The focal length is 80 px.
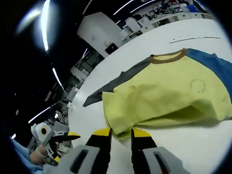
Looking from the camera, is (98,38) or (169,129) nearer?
(169,129)

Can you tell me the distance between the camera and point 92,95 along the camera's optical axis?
0.424 m

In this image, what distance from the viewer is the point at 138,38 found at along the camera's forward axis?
56.5cm

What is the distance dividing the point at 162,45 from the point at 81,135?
516 mm

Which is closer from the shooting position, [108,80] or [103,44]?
[108,80]

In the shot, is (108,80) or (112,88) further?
(108,80)

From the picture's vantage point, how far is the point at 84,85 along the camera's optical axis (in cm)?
109.5

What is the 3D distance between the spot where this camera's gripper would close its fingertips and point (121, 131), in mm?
19

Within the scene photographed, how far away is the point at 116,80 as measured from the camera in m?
0.308

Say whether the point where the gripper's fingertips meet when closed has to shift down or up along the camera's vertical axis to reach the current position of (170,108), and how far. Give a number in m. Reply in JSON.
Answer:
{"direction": "up", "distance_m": 0.032}

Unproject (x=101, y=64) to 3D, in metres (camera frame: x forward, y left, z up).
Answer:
(0.991, 0.257, 0.387)

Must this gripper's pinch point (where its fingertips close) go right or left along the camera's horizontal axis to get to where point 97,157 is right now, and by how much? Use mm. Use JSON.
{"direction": "left", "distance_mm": 29}

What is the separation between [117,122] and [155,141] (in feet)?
0.251

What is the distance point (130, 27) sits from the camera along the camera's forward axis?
1.593m

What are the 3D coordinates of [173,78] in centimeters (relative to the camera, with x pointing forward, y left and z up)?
(11.8, -10.2, 2.8)

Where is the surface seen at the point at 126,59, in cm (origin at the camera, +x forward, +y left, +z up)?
(41.1, -3.7, 19.5)

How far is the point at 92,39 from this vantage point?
2.320m

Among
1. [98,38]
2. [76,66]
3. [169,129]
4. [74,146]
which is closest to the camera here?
[169,129]

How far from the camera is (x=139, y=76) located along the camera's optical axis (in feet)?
0.683

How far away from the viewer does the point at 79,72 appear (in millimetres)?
5045

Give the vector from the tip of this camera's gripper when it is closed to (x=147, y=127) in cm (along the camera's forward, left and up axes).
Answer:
(-1.4, -3.4, -0.3)

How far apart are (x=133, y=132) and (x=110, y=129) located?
0.109 ft

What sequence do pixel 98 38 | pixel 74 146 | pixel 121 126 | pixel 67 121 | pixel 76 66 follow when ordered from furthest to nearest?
pixel 76 66 → pixel 67 121 → pixel 98 38 → pixel 74 146 → pixel 121 126

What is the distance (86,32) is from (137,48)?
9.937 feet

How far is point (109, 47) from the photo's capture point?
2.167 m

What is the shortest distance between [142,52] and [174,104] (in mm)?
306

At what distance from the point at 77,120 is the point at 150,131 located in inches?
18.64
